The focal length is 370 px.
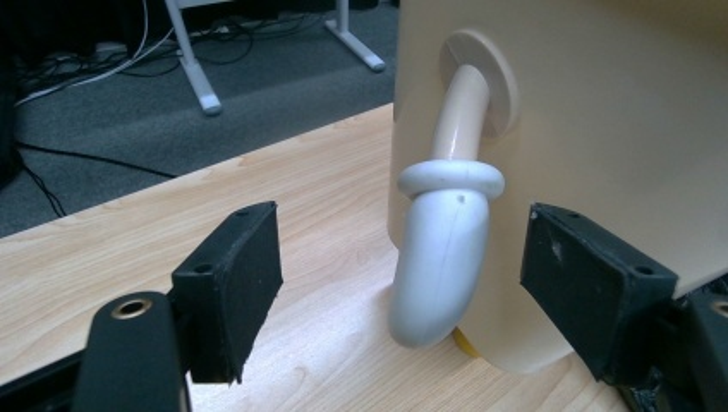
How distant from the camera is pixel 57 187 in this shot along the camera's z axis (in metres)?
1.159

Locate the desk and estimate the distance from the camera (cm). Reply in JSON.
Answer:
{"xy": [172, 232], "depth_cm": 34.1}

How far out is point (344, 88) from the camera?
1.594m

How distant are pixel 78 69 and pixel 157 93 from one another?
400 millimetres

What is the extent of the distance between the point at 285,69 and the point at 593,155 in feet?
5.676

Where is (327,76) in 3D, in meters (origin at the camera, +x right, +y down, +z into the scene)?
(-0.168, -0.580, 1.651)

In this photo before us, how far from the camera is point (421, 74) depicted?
15.7 centimetres

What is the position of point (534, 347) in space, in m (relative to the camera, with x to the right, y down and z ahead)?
(0.084, 0.069, 0.183)

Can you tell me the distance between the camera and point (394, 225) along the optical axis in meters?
0.252

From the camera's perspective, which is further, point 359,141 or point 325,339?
point 359,141

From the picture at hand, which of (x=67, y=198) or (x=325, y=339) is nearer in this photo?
(x=325, y=339)

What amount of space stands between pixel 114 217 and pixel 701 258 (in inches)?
16.13

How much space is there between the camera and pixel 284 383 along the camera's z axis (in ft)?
0.876

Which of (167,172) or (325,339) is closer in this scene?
(325,339)

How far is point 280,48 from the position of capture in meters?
1.780

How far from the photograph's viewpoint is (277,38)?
184.1 centimetres

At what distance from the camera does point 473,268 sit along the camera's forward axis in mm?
96
